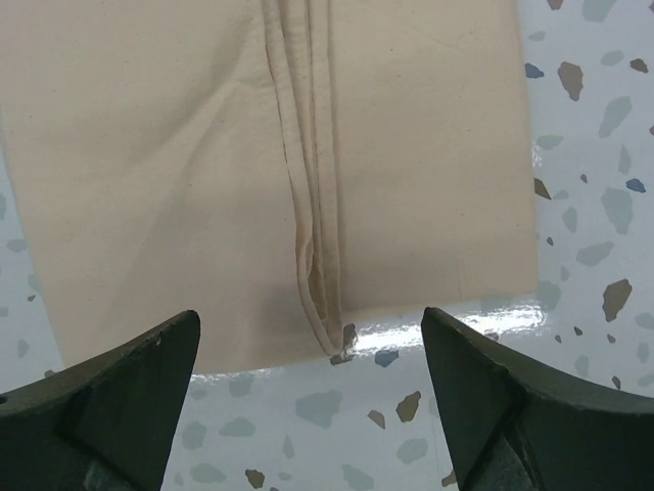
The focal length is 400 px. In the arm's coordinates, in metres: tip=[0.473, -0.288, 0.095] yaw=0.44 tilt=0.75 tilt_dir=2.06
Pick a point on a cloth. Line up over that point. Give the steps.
Cloth: at (289, 169)
Going straight down, the gripper lands at: (323, 281)
Offset right in the picture ≈ -0.018 m
Offset up in the picture ≈ 0.061 m
Picture right, in the arm's axes = (cos(yaw), sin(yaw)) = (cos(0.44), sin(0.44)) = (0.905, 0.426)
Picture up, in the arm's axes = (-sin(yaw), cos(yaw)) = (-0.426, 0.905)
Move = offset right × picture right + offset up × picture up = -0.018 × (0.905, 0.426) + 0.061 × (-0.426, 0.905) = (-0.042, 0.048) m
New position = tip + move = (0.473, -0.288) + (-0.042, 0.048) = (0.431, -0.240) m
Length of the move = √((-0.042)² + 0.048²) = 0.064 m
Lined up before the move (within 0.02 m)? 0.064 ≥ 0.02, so no
